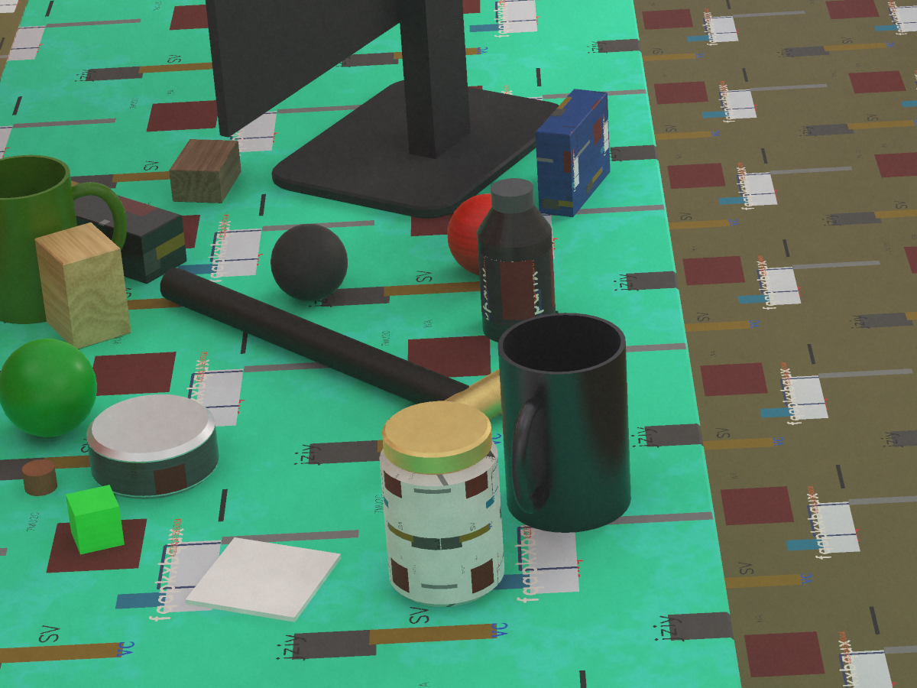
how far away is the ball near (309, 262) from the camera in this shot
Options: 2.04 metres | 1.37 metres | 3.04 metres | 4.54 metres
2.04 metres
Please report the distance between the lens and the tile near (264, 579).
Options: 0.97 metres | 1.74 metres
1.74 metres
Camera-to-can near (153, 446) range?
Options: 3.57 metres | 1.83 metres
1.83 metres
Say the depth of the bottle near (514, 259).
Options: 1.97 metres | 4.15 metres | 0.93 metres
1.97 metres
Find the distance between the spot at (86, 253) and the camera.
Options: 2.01 metres | 3.48 metres
2.01 metres
